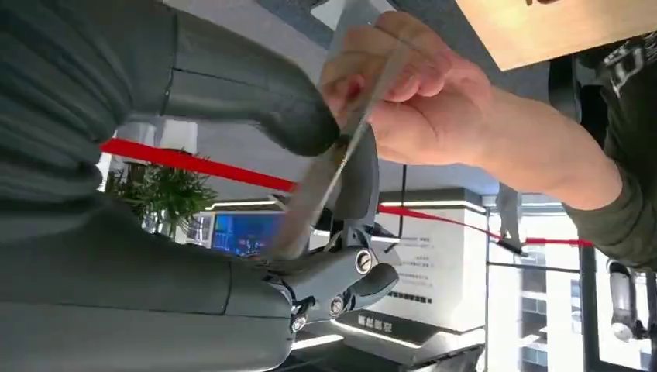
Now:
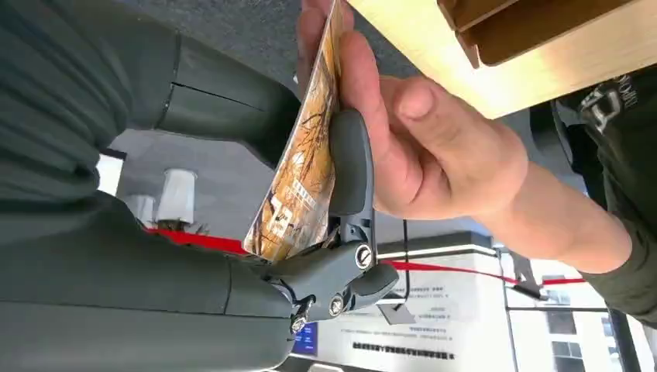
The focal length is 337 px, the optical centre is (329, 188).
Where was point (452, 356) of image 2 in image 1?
[429, 301]
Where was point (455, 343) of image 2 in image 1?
[435, 290]
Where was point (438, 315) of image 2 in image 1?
[422, 263]
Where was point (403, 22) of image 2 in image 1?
out of view
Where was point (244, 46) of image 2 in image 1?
out of view
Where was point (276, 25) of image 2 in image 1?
out of view
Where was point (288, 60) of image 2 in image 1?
out of view
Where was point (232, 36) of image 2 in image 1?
out of view
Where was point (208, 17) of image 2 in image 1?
out of view
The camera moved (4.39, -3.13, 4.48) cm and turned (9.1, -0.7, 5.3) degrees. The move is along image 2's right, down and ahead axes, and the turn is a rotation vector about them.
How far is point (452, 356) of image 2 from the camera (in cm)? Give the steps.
In image 1: (429, 301)
Lens distortion: small
Without the rotation = (429, 301) rotated by (-9.1, 0.7, -5.3) degrees = (454, 354)
Disparity in x = 454 − 452 = 2 px, too small to triangulate
Depth ≈ 445.0 cm
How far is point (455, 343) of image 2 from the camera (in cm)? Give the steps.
In image 1: (435, 290)
Lens distortion: small
Without the rotation = (435, 290) rotated by (-9.1, 0.7, -5.3) degrees = (458, 341)
Disparity in x = 458 − 455 = 3 px, too small to triangulate
Depth ≈ 446.8 cm
